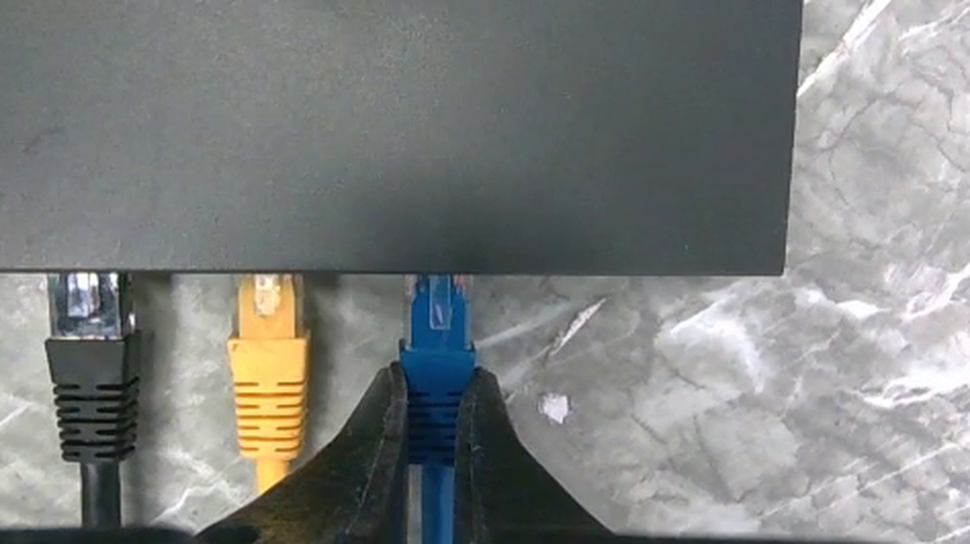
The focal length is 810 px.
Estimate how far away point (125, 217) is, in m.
0.120
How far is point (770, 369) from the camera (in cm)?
16.4
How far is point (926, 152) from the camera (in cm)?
16.2
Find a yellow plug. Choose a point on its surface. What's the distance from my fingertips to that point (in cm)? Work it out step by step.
Where the fingertips would meet: at (436, 390), depth ≈ 14.9 cm
Yellow plug: at (271, 340), depth ≈ 13.7 cm
Forward = object depth - fingertip depth = 13.7 - 14.9 = -1.2 cm
Right of the fingertips ≈ -2.8 cm
Down from the fingertips ≈ -1.0 cm
Distance = √(forward² + right² + down²) = √((-1.2)² + (-2.8)² + (-1.0)²) = 3.2 cm
